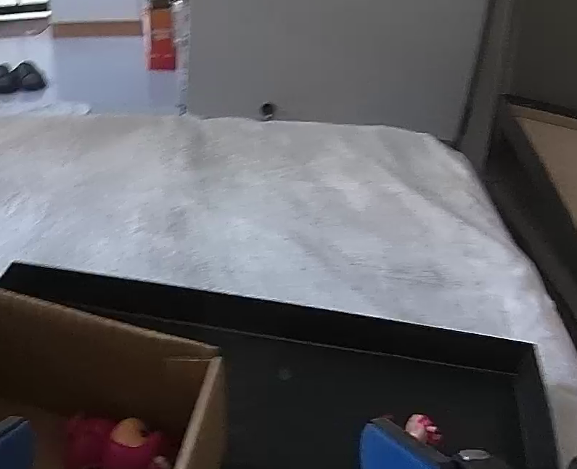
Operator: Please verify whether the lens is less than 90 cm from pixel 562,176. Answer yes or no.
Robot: Yes.
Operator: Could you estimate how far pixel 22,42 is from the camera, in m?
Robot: 2.322 m.
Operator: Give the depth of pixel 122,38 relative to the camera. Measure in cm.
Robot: 235.6 cm.
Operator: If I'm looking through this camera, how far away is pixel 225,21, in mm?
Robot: 1424 mm.
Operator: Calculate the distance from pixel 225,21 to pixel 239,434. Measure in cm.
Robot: 133.1 cm.
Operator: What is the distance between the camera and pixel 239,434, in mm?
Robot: 309 mm.
